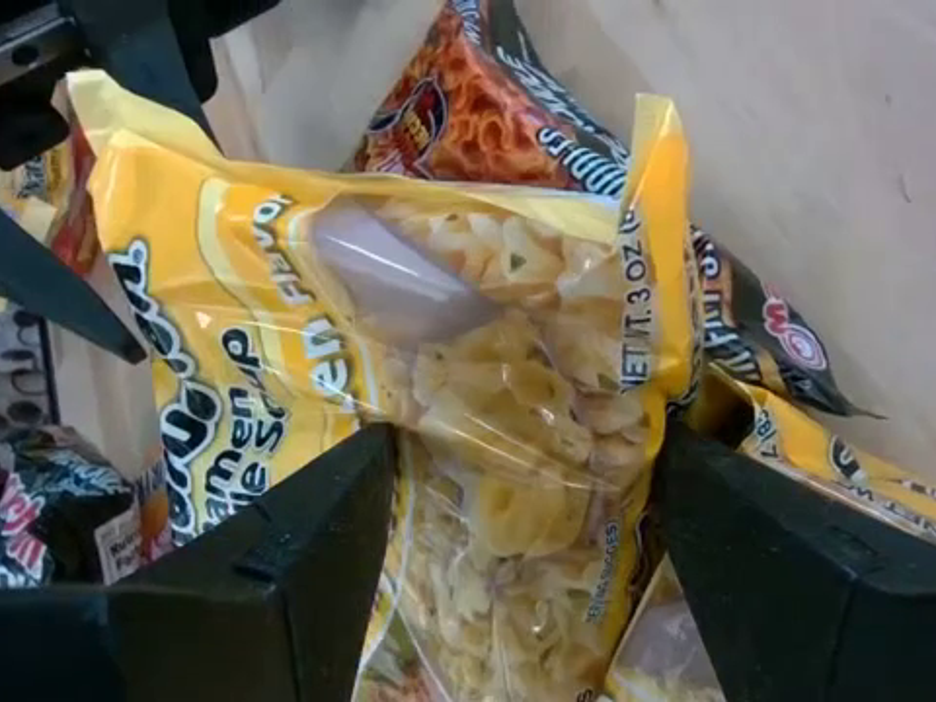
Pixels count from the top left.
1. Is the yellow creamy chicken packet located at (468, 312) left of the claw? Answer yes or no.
Yes.
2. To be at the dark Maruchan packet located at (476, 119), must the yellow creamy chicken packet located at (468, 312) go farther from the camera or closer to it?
farther
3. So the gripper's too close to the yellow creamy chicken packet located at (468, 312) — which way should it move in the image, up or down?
down
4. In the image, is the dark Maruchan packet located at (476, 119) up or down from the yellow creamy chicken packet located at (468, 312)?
up
